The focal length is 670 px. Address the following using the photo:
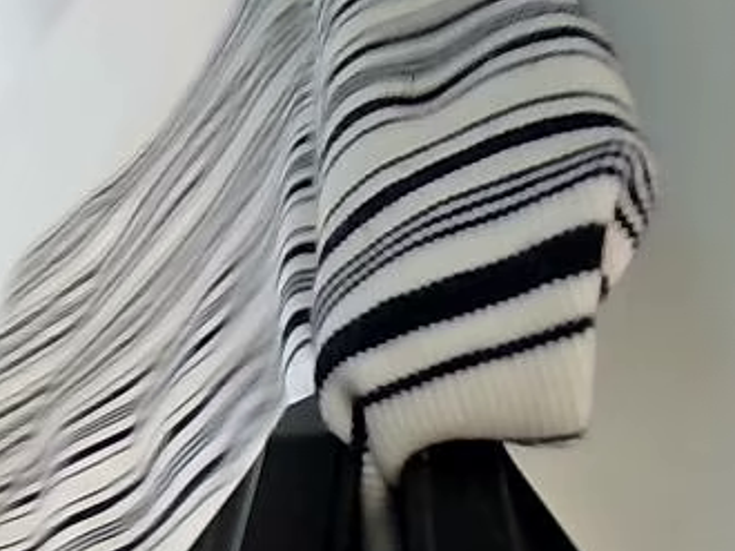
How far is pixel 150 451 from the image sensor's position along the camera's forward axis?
0.203 m

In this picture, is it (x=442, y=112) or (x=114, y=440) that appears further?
(x=114, y=440)

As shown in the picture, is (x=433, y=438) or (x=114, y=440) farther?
(x=114, y=440)

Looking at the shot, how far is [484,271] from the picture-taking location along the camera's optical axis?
74 mm

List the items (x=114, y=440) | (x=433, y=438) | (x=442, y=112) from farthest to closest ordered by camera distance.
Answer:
(x=114, y=440)
(x=442, y=112)
(x=433, y=438)

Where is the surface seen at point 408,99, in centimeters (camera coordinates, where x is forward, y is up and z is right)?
(10.4, 2.6, 0.6)

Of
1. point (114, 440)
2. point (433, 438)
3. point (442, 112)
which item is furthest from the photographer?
point (114, 440)

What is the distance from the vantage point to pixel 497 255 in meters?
0.075

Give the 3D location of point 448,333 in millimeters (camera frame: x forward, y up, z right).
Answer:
(72, -6, 9)

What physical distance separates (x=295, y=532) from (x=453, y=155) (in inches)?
2.03

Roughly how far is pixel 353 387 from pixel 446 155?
34 millimetres

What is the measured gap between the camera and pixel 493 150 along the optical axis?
3.44 inches

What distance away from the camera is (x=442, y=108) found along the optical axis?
0.098 metres

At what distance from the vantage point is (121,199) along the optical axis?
1.139 ft

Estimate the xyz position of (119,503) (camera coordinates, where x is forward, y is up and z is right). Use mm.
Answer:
(201, -69, -75)

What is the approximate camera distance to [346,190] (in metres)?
0.097

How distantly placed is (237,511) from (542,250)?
0.139 feet

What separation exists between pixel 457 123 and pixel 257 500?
0.185 feet

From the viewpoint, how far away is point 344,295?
0.267ft

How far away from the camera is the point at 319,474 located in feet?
0.217

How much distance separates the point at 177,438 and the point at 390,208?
134 millimetres

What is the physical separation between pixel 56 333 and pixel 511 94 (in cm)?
28.9
